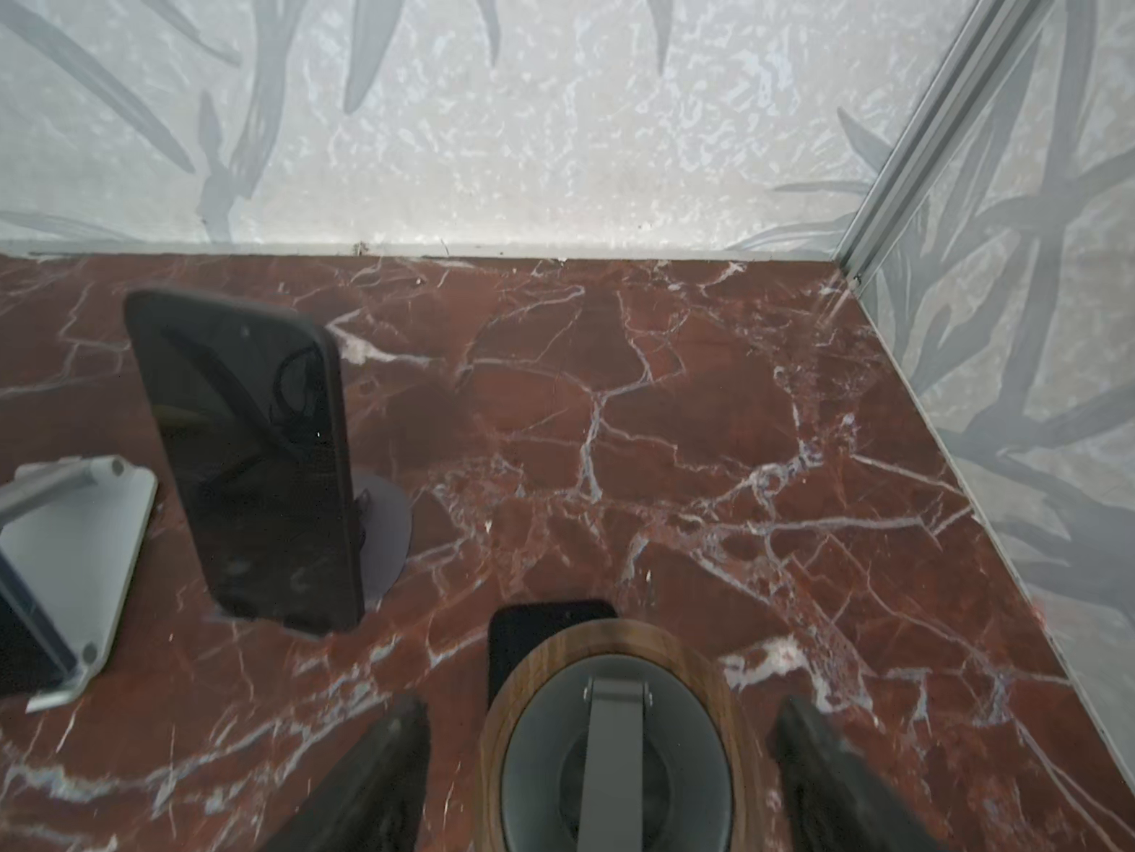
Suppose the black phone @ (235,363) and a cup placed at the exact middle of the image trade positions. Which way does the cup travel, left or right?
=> left
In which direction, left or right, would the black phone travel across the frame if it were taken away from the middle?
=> left
